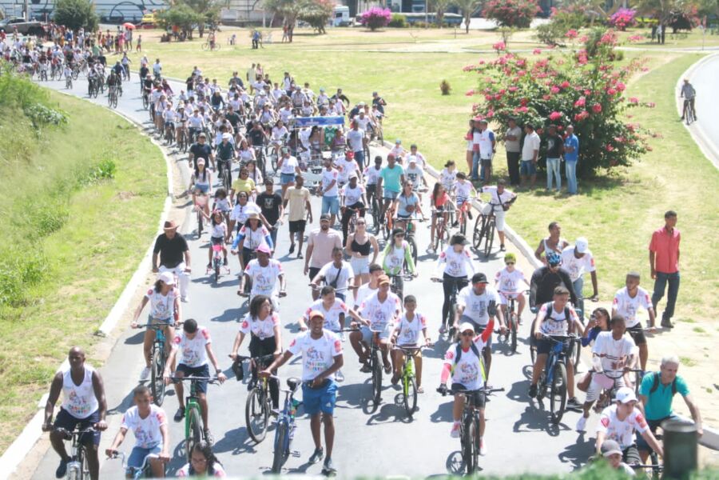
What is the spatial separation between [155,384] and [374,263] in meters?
3.64

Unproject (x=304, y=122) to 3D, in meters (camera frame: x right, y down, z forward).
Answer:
(-1.62, -3.47, 27.94)

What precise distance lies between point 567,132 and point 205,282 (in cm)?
1196

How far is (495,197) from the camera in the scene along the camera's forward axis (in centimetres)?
1912

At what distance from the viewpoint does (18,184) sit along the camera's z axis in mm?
29828

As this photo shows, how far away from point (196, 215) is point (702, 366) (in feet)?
44.2

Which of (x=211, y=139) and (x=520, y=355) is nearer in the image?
(x=520, y=355)

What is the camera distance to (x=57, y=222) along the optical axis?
2473 centimetres

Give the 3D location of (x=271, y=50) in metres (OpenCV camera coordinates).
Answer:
(-6.43, -13.83, 68.75)

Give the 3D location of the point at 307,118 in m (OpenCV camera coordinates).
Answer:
(-1.52, -3.58, 27.75)

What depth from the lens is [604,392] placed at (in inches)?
447

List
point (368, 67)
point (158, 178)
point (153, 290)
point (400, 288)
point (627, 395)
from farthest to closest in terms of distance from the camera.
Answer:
point (368, 67) > point (158, 178) > point (400, 288) > point (153, 290) > point (627, 395)

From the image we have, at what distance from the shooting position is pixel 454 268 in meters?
14.4

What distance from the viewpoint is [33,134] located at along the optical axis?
36.2m

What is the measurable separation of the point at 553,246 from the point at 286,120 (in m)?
17.4

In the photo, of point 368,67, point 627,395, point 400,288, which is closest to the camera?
point 627,395

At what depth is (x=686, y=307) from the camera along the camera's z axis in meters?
17.6

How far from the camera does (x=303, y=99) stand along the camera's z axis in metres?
35.5

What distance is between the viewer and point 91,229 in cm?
2377

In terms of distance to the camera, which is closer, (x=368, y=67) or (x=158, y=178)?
(x=158, y=178)

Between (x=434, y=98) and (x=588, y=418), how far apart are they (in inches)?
1486

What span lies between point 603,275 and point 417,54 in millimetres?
49027

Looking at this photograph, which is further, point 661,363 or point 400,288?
point 400,288
